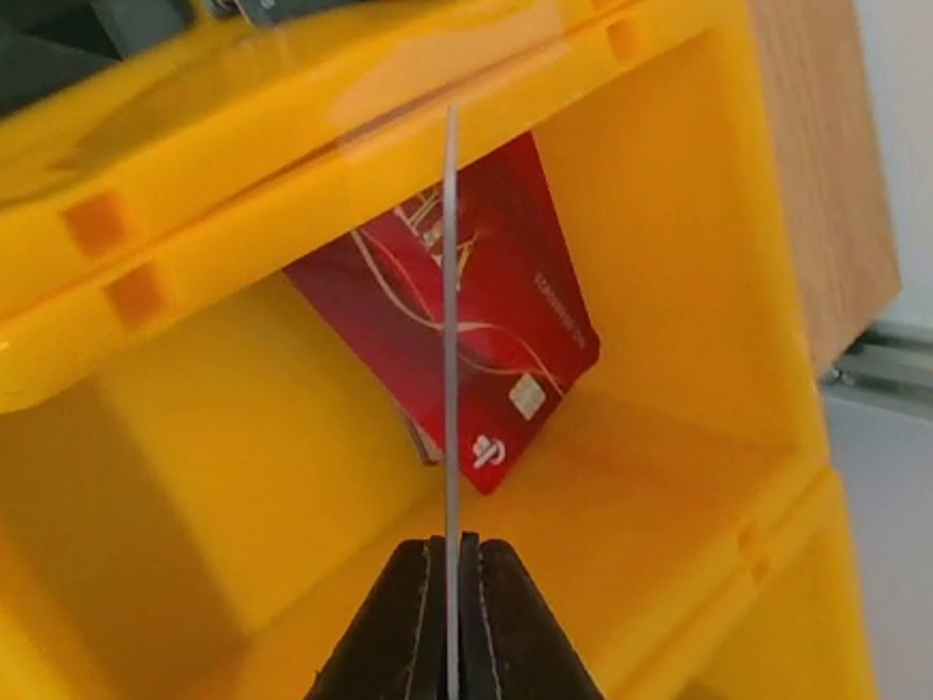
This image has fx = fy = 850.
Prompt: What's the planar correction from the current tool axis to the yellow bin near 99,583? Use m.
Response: 0.073 meters to the left; 0.059 meters down

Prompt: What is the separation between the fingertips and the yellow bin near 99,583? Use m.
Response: approximately 0.110 meters

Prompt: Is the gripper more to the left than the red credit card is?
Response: yes

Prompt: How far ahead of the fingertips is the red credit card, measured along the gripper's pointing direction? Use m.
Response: approximately 0.112 meters

